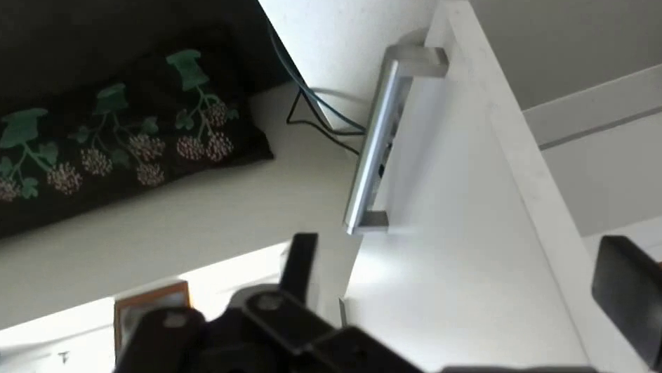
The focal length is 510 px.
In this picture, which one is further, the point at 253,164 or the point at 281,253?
the point at 253,164

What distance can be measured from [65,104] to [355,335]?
1452 mm

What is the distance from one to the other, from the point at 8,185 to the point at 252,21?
0.731 metres

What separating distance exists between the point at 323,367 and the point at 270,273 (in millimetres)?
1093

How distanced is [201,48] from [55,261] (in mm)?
653

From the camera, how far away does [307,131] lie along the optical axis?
1309 millimetres

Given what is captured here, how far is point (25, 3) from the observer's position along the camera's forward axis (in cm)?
118.7

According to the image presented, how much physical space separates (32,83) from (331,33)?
0.871 m

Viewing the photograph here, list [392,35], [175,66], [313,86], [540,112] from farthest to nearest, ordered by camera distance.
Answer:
1. [175,66]
2. [540,112]
3. [313,86]
4. [392,35]

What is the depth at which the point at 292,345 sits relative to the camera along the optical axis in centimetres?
10.0

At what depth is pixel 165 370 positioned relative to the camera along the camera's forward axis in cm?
9.4

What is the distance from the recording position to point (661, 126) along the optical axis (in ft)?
3.155

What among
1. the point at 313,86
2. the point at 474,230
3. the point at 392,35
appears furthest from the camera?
the point at 313,86

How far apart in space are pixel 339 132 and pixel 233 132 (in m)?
0.319

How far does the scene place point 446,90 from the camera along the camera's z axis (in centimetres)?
29.8

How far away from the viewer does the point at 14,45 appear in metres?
1.258

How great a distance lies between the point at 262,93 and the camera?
4.739 feet

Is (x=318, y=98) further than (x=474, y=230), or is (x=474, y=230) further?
(x=318, y=98)

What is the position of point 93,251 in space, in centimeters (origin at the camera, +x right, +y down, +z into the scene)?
(-58.8, 16.3, 131.3)

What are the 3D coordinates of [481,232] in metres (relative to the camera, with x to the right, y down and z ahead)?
(0.075, 0.023, 0.251)

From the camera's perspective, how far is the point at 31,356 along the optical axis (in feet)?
4.291

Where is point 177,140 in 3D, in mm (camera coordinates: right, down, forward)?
(-362, -108, 1251)

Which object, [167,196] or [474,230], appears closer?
[474,230]
